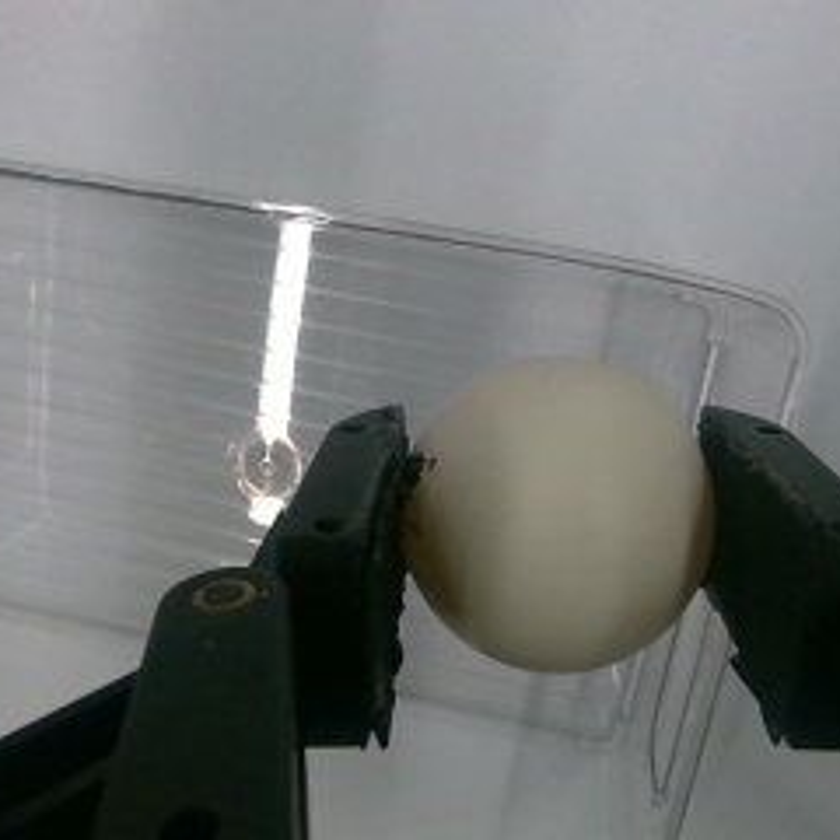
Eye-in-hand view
The breadth of the white ball at (561, 498) is about 3.4 centimetres.
In camera coordinates, the white ball at (561, 498) has a depth of 7.6 centimetres.
